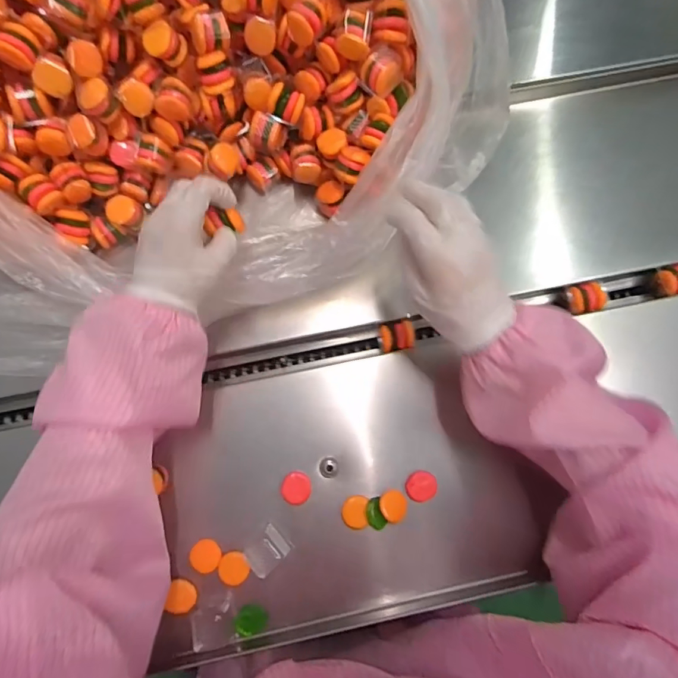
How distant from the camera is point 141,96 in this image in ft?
1.321

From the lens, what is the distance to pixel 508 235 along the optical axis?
1.218 m

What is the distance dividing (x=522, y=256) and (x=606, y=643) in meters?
1.081

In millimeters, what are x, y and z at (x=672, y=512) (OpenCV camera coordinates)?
(226, 118, 297)

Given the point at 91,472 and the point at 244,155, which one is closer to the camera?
the point at 91,472

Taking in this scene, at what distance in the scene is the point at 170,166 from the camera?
1.476ft

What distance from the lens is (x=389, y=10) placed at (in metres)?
0.376

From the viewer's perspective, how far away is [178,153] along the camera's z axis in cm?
43.9

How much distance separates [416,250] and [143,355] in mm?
212

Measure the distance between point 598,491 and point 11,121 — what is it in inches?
22.46

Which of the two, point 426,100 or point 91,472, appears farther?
point 426,100

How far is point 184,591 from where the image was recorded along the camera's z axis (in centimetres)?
39.2

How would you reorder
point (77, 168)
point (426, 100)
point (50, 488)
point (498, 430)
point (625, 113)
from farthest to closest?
point (625, 113)
point (77, 168)
point (426, 100)
point (498, 430)
point (50, 488)

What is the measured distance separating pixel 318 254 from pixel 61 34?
0.984 feet

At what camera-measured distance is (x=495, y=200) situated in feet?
3.963

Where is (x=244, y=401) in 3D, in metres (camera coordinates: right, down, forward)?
(-0.098, 0.065, 0.451)

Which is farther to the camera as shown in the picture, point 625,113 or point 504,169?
point 504,169

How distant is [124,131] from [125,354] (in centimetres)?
24.8

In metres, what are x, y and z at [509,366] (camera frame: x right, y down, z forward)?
(0.122, 0.020, 0.312)

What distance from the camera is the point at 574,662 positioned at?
0.876ft

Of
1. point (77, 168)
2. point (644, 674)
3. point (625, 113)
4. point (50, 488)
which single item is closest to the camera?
point (644, 674)

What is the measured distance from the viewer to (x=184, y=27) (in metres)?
0.403

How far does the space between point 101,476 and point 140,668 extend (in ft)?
0.526
